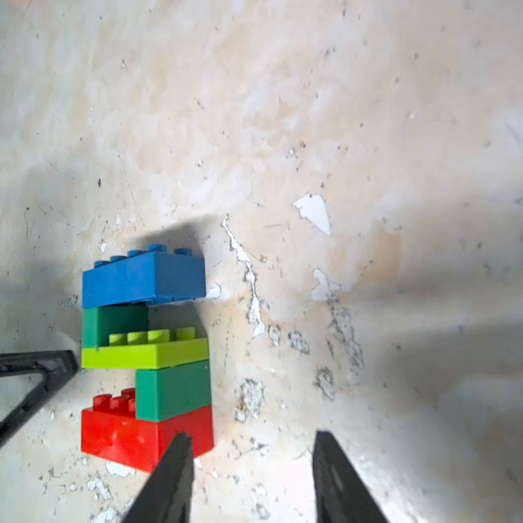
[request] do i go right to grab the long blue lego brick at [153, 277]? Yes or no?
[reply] No
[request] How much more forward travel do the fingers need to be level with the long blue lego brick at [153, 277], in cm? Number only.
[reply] 6.4
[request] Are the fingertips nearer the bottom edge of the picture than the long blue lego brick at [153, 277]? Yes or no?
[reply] Yes
